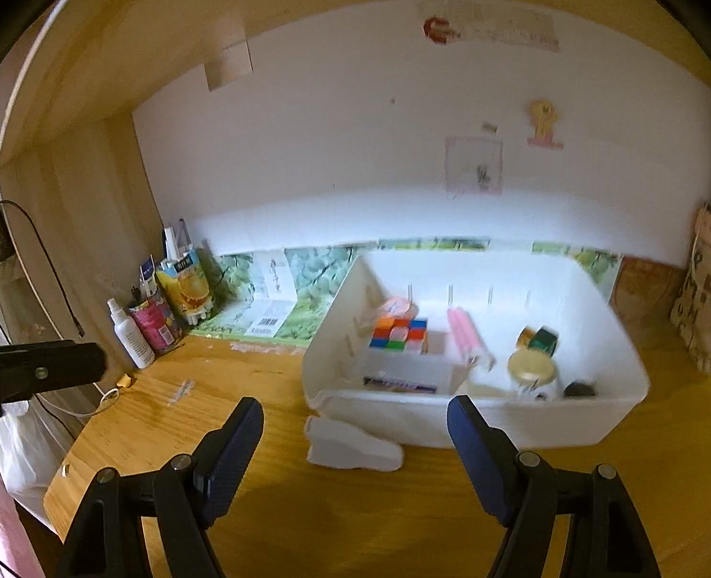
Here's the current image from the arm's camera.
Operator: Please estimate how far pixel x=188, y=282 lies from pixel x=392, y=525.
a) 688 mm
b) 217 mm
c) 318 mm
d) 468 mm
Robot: d
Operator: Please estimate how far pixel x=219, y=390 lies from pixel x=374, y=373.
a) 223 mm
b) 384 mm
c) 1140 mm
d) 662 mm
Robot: a
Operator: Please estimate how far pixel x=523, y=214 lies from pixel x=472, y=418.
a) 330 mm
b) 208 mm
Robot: a
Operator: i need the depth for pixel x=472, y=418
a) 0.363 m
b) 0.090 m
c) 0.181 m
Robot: b
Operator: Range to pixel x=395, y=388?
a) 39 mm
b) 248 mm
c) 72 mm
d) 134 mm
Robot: b
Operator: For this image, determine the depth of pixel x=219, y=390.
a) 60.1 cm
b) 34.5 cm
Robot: b
